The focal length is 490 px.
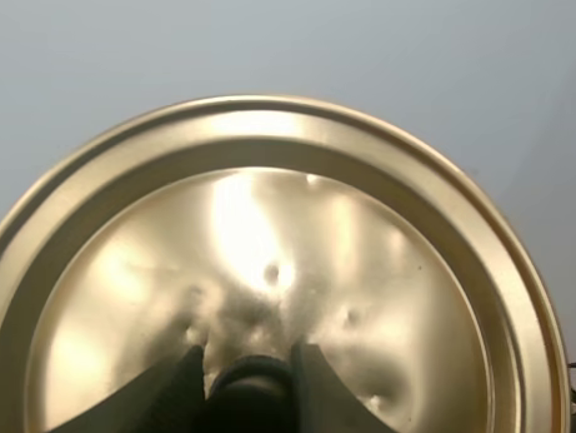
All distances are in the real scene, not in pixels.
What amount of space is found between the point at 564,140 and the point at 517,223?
97mm

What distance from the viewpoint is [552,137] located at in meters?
0.499

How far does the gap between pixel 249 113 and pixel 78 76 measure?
288 millimetres

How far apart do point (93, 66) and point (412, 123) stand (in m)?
0.276

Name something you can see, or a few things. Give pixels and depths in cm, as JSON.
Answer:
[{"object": "golden lid", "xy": [268, 222], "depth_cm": 14.5}]

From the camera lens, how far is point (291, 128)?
0.456ft

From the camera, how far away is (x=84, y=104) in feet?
1.251

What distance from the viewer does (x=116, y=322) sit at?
143mm

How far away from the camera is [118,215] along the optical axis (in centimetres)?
14.7

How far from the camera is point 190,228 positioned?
0.146m

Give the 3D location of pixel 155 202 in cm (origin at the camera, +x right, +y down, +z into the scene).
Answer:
(-4.0, -0.4, 14.7)

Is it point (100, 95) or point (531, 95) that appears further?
point (531, 95)

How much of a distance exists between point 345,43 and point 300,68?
0.147 feet

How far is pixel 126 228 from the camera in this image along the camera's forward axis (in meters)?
0.147

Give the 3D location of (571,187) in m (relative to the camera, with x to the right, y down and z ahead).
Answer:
(0.310, -0.032, 0.523)

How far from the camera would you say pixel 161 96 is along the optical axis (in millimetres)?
393

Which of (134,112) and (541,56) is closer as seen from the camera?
(134,112)

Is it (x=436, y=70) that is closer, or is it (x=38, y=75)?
(x=38, y=75)
